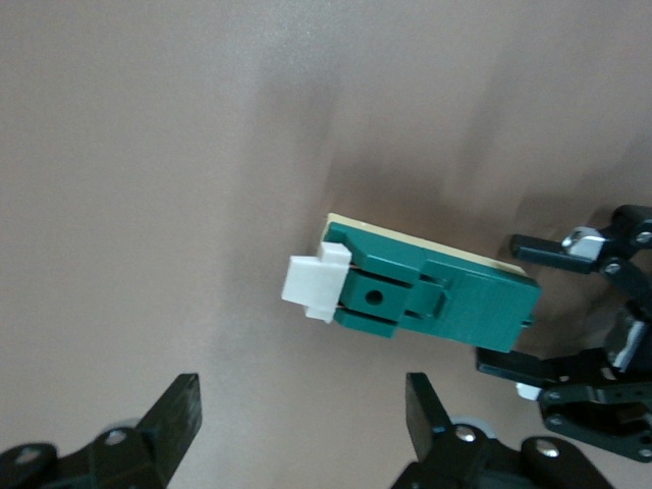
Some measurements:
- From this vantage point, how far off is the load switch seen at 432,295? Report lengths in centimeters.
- Approximately 20.5 cm.
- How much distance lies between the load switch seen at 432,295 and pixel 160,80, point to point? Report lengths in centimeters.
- It comes to 17.8 cm.
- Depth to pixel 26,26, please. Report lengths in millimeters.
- Looks like 193 mm.
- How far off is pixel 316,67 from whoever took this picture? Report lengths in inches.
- Estimated at 7.7 in.
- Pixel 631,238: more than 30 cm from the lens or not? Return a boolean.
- false
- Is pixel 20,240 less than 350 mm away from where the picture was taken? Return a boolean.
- true
